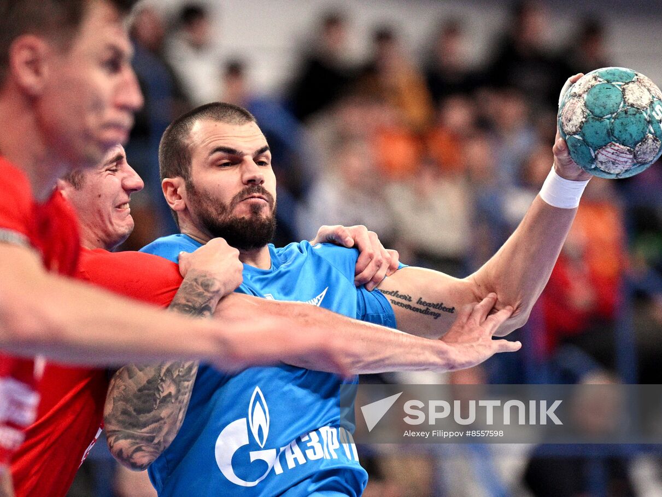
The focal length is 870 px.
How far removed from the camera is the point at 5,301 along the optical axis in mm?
1793

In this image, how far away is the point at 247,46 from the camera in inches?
458

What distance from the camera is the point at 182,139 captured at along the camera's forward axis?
404cm

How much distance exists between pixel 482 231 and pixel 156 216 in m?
3.00

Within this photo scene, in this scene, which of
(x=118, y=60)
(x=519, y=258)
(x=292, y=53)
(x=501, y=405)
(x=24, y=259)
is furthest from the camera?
(x=292, y=53)

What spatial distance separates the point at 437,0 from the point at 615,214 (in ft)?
17.8

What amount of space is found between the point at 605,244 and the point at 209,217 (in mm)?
5816

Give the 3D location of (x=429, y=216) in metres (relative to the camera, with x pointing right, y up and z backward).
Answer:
(1.02, 0.33, -9.09)

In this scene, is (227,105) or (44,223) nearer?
(44,223)

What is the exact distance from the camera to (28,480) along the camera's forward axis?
2973 millimetres

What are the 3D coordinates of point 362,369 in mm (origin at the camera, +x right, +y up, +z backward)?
(119, -464, -3345)

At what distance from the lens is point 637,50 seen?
13.8 m

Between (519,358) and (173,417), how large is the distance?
5065mm

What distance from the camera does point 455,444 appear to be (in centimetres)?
698

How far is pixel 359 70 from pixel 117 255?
754 centimetres

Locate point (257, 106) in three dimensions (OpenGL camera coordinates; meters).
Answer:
(-0.76, 1.46, -8.94)

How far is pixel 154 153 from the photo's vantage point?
8030 millimetres

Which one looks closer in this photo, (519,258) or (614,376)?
(519,258)

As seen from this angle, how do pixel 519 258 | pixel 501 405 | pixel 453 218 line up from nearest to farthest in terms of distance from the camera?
1. pixel 519 258
2. pixel 501 405
3. pixel 453 218

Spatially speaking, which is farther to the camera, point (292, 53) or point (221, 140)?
point (292, 53)

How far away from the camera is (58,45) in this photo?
84.3 inches

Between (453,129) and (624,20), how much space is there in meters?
4.97

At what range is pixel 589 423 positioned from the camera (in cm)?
715
